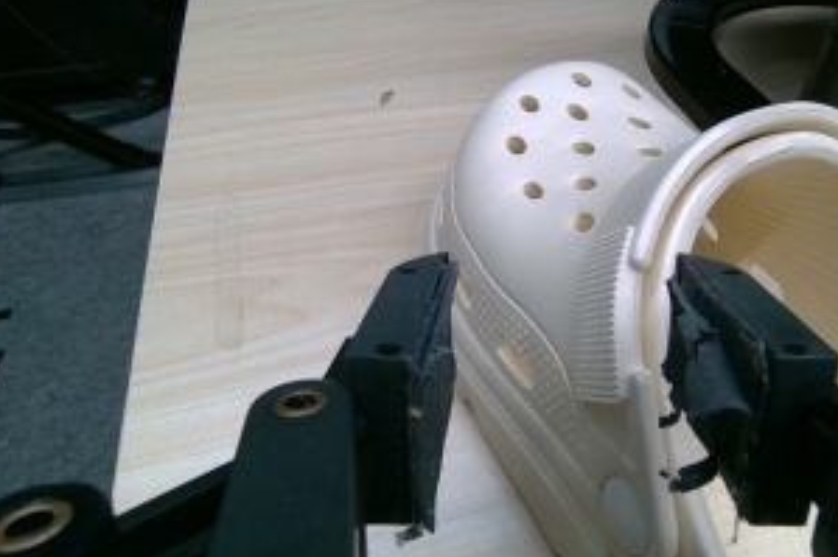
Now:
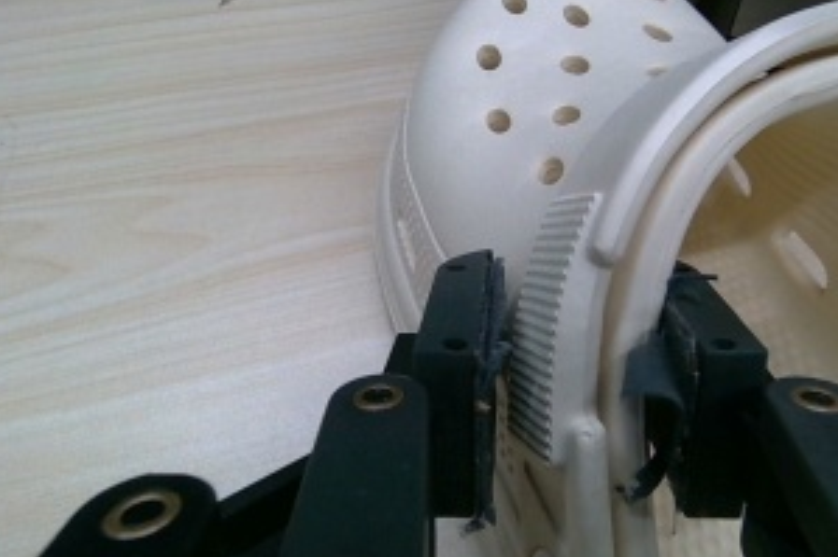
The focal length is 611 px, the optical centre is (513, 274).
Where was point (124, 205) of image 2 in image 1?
[341, 264]
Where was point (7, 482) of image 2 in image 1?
hidden
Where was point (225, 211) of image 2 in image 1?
hidden
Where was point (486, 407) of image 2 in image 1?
on the gripper
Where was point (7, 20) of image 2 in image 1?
[208, 115]
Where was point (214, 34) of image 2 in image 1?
[381, 128]
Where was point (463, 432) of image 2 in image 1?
on the gripper
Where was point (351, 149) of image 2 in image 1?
hidden
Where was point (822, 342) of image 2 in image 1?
out of view
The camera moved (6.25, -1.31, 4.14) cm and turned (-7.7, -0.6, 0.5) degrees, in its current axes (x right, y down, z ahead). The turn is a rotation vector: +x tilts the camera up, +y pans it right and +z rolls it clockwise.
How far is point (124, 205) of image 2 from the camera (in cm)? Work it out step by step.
Match in image 1: (341, 264)
Lens distortion: small
Corrected for the turn = (341, 264) rotated by (7.7, 0.6, -0.5) degrees = (346, 183)
Parallax in x = 346 − 124 = 222 px
Pixels from centre = 346 − 513 = -167 px
Depth = (focal length × move right − pixels from centre × move ahead) / parallax = (611 × 6.25 − (-167) × 4.14) / 222 = (3818.75 − (-691.38)) / 222 = 4510.13 / 222 = 20.3 cm
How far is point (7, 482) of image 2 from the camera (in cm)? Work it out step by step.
Match in image 1: hidden, so can't triangulate
Depth ≈ 14.9 cm
